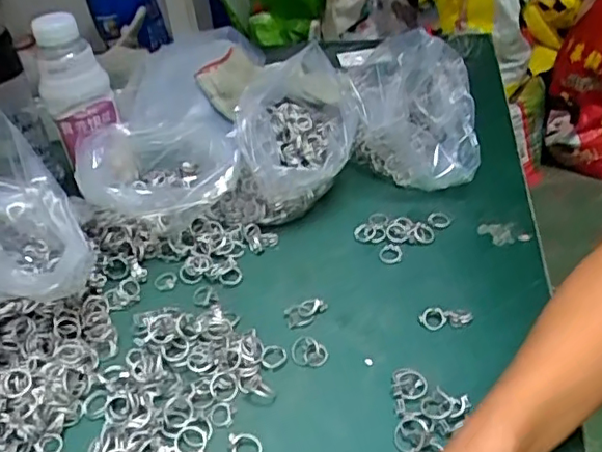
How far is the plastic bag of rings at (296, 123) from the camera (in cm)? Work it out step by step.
Edge pixels: (302, 49), (302, 216)
Actual size: about 17.4 cm
Apparent size = 216 - 49 = 167 px
Focal length: about 610 px
Distance = focal length * actual size / apparent size = 610 * 17.4 / 167 = 63.6 cm
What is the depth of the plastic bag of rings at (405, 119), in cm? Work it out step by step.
Edge pixels: (415, 28), (415, 188)
Actual size: about 16.6 cm
Apparent size = 188 - 28 = 160 px
Distance = focal length * actual size / apparent size = 610 * 16.6 / 160 = 63.3 cm
